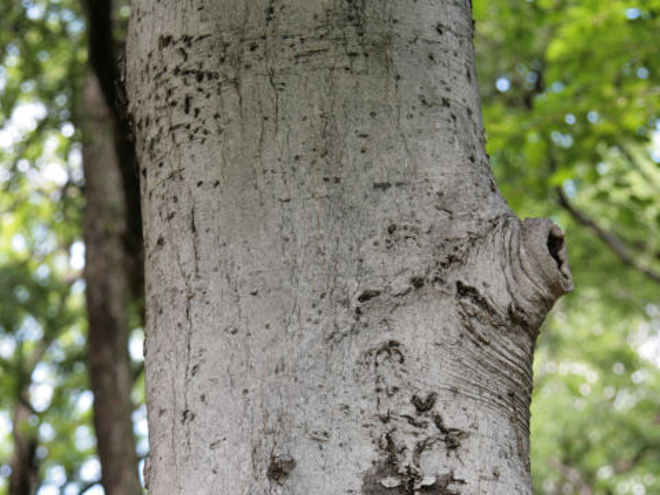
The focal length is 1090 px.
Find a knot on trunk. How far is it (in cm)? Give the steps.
Location: (516, 272)
Opposite edges: (475, 315), (556, 226)
Apparent span = √((556 - 475)² + (315 - 226)²) = 120 px
Actual span ≈ 11.5 cm
Distance = focal length × actual span / apparent span = 1090 × 11.5 / 120 = 104.5 cm
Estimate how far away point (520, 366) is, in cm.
103.5
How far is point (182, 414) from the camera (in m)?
1.004
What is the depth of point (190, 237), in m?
1.058
